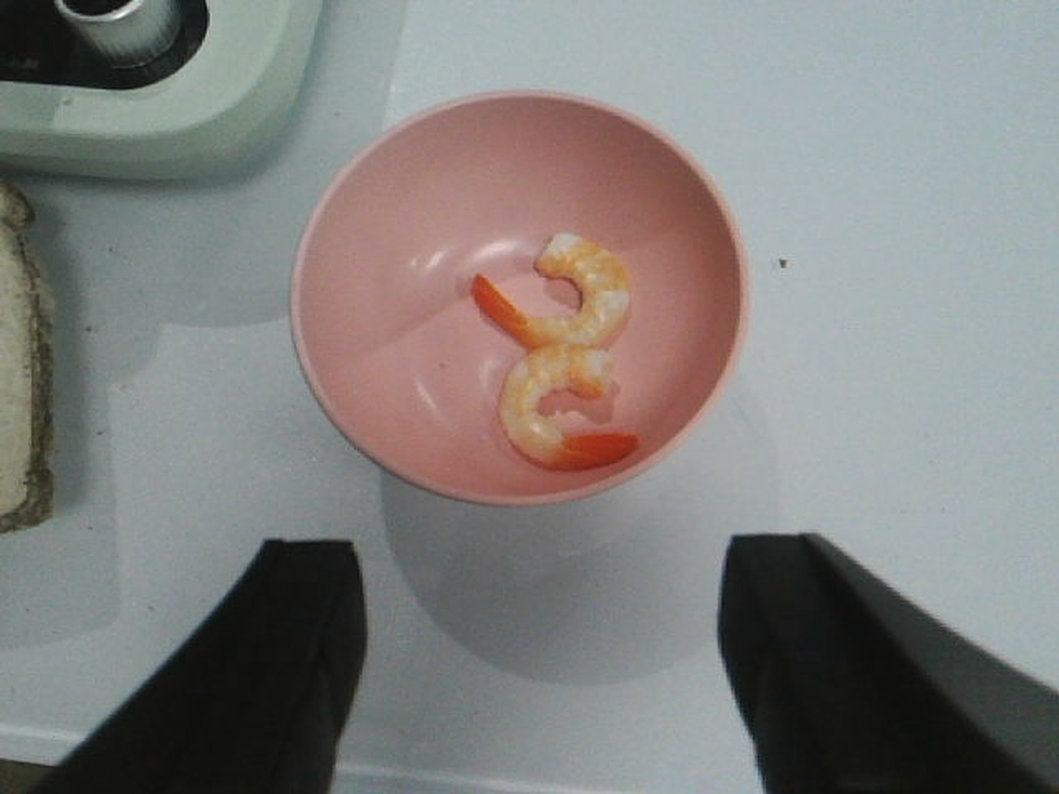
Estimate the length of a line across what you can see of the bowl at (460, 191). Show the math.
Real span ≈ 13.2 cm
Edge pixels: (292, 298), (747, 298)
Span in the image = 747 - 292 = 455 px
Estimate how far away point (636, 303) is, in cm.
28.4
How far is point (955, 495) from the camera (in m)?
0.274
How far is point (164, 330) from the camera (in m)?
0.305
